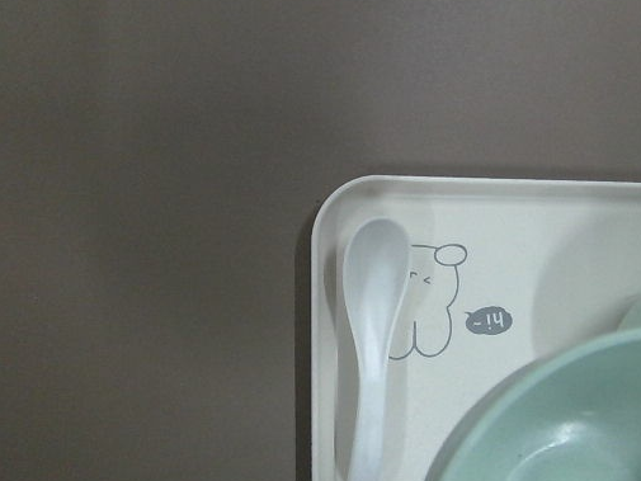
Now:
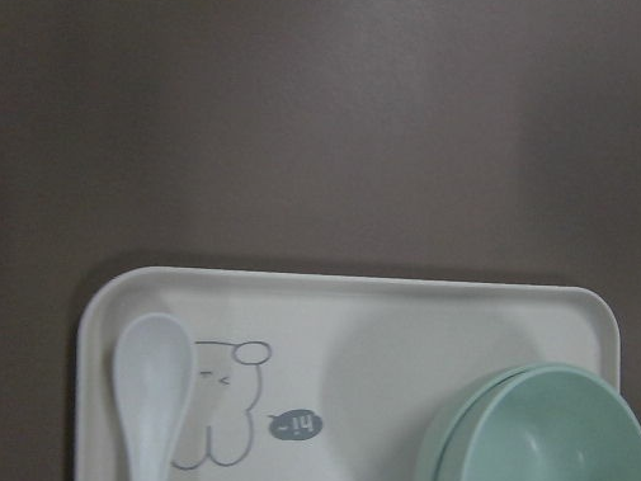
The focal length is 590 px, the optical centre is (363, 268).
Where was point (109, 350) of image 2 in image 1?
[331, 253]
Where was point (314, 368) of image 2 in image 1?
[504, 268]
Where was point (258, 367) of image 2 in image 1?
[456, 268]
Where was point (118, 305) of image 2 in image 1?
[336, 212]
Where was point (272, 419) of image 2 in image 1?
[468, 315]
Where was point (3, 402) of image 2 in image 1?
[245, 301]
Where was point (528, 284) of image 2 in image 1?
out of view
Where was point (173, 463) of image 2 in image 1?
[389, 353]
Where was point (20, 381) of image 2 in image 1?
[258, 282]
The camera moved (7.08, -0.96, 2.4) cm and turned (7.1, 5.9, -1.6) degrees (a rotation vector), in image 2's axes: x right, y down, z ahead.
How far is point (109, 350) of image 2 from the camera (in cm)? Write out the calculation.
Match in image 1: (331, 253)
Lens distortion: small
With the camera's turn undone = (331, 253) rotated by (-7.1, -5.9, 1.6) degrees = (269, 325)
Parallax in x = 269 - 109 = 160 px
Pixels from centre = 269 - 363 = -94 px
Depth = (focal length * move right - pixels from centre * move ahead) / parallax = (590 * 7.08 - (-94) * 2.4) / 160 = (4177.2 - (-225.6)) / 160 = 4402.8 / 160 = 27.5 cm
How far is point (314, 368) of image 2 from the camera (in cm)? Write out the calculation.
Match in image 1: (504, 268)
Lens distortion: small
With the camera's turn undone = (504, 268) rotated by (-7.1, -5.9, 1.6) degrees = (441, 344)
Parallax in x = 441 - 314 = 127 px
Pixels from centre = 441 - 363 = 78 px
Depth = (focal length * move right - pixels from centre * move ahead) / parallax = (590 * 7.08 - 78 * 2.4) / 127 = (4177.2 - 187.2) / 127 = 3990 / 127 = 31.4 cm
